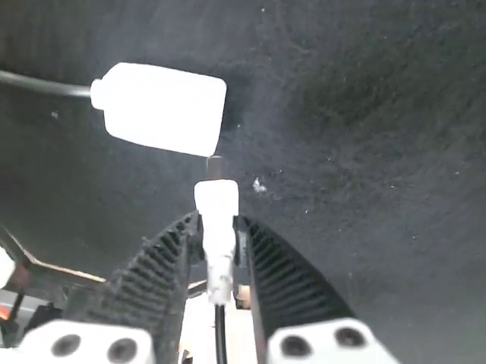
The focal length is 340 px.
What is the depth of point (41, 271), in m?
0.249
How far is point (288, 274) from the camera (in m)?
0.099
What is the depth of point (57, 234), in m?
0.223
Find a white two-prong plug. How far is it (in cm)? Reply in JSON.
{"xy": [216, 207], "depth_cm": 12.9}
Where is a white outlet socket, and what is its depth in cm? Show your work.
Pixel: (161, 108)
Edges: (91, 95), (222, 119)
Size in the image = √((222 − 91)² + (119 − 95)²) = 133 px
Physical size ≈ 5.6 cm
Distance = focal length × physical size / size in the image = 340 × 5.6 / 133 = 14.3 cm
